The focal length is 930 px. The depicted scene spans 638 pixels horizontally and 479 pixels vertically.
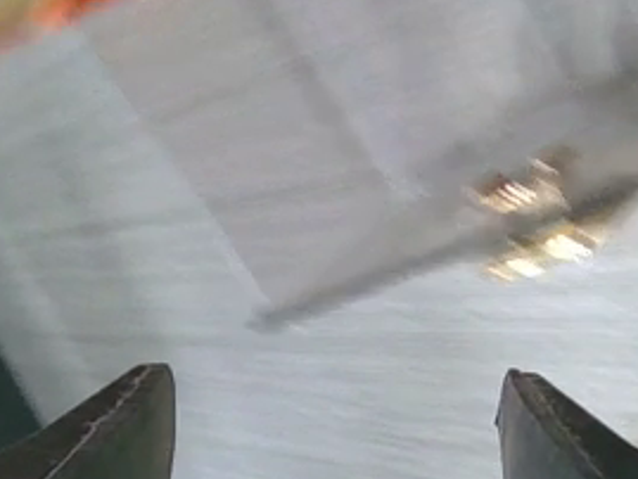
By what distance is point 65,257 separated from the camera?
19.60 inches

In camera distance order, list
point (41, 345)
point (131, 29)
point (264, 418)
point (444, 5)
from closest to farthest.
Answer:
point (444, 5) < point (131, 29) < point (264, 418) < point (41, 345)

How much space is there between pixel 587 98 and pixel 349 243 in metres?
0.116

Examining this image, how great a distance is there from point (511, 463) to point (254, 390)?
30.1 cm

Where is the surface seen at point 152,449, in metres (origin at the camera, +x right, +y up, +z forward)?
(-0.023, -0.029, 0.130)

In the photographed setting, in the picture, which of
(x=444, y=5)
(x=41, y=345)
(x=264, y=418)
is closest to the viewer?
(x=444, y=5)

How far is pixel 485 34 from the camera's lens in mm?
238

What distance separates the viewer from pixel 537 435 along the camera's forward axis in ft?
0.372

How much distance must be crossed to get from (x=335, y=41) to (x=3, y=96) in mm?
232

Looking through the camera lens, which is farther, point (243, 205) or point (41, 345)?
point (41, 345)

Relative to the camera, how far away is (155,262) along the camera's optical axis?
1.407 feet

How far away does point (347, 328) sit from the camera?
34.8cm

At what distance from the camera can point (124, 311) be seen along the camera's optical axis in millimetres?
481

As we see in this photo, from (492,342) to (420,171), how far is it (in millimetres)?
61

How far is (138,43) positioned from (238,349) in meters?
0.143

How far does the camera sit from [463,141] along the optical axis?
10.28 inches

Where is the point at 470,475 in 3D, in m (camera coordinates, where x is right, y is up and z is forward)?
(0.057, -0.088, 0.342)

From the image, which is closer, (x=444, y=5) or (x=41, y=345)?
(x=444, y=5)

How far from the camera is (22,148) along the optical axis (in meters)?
0.467

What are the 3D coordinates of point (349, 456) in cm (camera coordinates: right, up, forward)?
(1.4, -9.4, 39.8)

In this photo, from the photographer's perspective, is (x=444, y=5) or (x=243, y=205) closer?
(x=444, y=5)

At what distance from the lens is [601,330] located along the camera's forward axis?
26.0 centimetres

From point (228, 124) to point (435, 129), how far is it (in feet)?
0.310
